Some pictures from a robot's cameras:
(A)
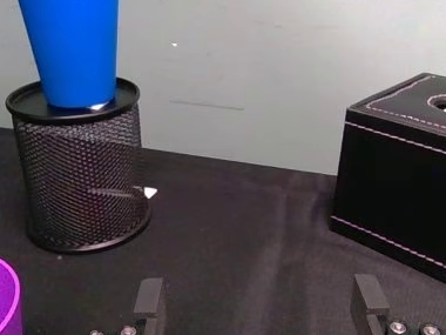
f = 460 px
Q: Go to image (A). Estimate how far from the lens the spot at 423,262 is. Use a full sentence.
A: The camera sees the spot at 423,262 at a depth of 30.1 centimetres.
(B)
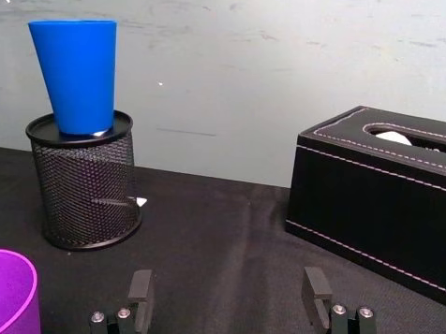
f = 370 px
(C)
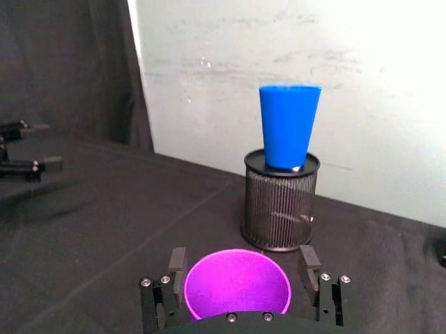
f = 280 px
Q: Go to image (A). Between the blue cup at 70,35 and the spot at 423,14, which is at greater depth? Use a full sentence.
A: In terms of distance to the camera, between the blue cup at 70,35 and the spot at 423,14 the larger belongs to the spot at 423,14.
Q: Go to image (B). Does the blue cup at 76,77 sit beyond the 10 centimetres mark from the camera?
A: Yes.
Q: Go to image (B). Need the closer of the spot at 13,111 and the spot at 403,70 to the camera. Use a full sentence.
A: Between the spot at 13,111 and the spot at 403,70, the lens is nearest to the spot at 403,70.
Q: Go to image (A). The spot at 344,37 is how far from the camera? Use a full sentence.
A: Seen from the camera, the spot at 344,37 lies at a depth of 61.0 centimetres.
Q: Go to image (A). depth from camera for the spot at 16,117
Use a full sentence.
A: The range from the camera to the spot at 16,117 is 27.6 centimetres.
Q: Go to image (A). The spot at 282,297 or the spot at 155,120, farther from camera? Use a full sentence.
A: Between the spot at 282,297 and the spot at 155,120, the more distant from the lens is the spot at 155,120.
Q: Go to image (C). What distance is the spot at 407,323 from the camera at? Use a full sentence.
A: The photo places the spot at 407,323 at a depth of 22.9 centimetres.
